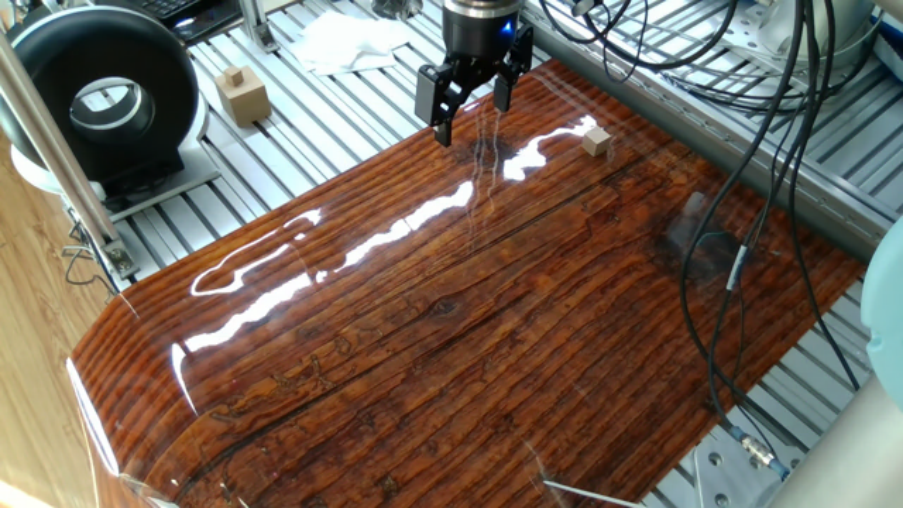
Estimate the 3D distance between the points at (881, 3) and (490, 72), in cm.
38.3
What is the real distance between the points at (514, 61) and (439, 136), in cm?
12.4
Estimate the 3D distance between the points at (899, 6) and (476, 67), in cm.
37.9
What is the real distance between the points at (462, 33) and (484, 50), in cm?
2.7
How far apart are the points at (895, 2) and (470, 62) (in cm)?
37.8
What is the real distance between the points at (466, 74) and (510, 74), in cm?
6.5
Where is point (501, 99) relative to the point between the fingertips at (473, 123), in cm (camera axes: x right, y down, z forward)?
3.3, -2.9, 0.7
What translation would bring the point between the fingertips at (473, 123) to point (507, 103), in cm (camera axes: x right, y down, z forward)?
3.9, -2.3, 0.3
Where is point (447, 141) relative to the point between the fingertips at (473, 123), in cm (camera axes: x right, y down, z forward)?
-2.9, 2.6, -3.0
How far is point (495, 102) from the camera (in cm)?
76.2
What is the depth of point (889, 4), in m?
0.358
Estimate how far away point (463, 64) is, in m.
0.648
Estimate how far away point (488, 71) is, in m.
0.684
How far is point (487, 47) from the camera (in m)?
0.623
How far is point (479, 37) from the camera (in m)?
0.614
